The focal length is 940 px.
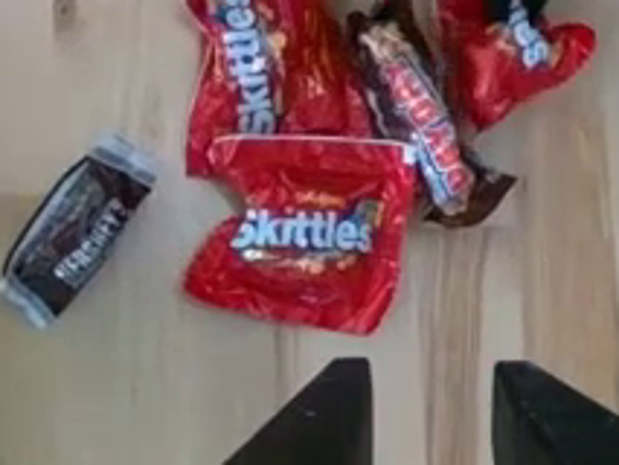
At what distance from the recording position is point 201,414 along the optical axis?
0.345 meters

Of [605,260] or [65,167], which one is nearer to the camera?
[65,167]

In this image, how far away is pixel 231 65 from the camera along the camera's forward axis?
34.1 cm

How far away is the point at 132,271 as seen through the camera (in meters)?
0.344

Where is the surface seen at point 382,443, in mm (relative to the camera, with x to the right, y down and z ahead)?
(28, 80, 358)

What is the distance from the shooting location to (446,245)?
369mm

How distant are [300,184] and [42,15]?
11.2 centimetres

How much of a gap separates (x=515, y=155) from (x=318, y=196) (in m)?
0.090

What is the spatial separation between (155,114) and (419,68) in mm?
99

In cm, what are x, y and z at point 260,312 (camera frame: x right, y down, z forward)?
(-1.8, 2.9, 34.5)

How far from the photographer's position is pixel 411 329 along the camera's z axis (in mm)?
364

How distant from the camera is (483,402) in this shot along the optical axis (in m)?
0.368

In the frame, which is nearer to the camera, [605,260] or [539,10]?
[539,10]

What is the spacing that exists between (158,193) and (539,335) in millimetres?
160

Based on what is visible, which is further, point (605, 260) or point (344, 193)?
point (605, 260)

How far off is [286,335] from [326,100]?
8.9cm

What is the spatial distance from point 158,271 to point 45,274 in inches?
1.64

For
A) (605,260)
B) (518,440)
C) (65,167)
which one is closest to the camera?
(518,440)

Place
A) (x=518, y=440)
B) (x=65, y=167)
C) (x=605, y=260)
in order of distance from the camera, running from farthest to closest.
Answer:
(x=605, y=260) → (x=65, y=167) → (x=518, y=440)

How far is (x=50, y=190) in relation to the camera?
0.336 meters

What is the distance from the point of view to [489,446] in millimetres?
367

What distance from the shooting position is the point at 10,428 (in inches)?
13.05

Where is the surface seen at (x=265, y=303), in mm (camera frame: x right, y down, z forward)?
(-15, 26, 344)
